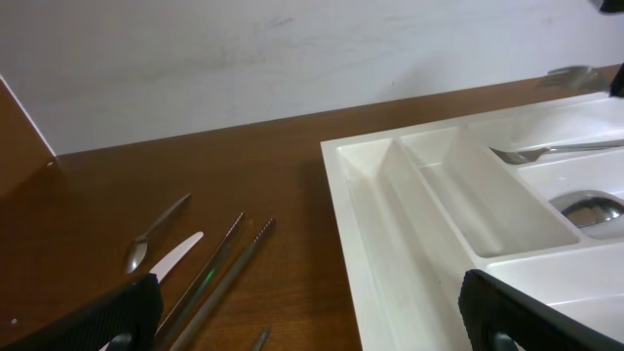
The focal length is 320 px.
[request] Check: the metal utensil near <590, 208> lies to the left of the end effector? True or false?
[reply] false
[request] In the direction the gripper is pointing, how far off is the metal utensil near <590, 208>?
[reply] 7.5 inches
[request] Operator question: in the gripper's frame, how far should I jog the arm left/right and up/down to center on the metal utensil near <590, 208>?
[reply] 10.6 inches to the right / 3.5 inches down
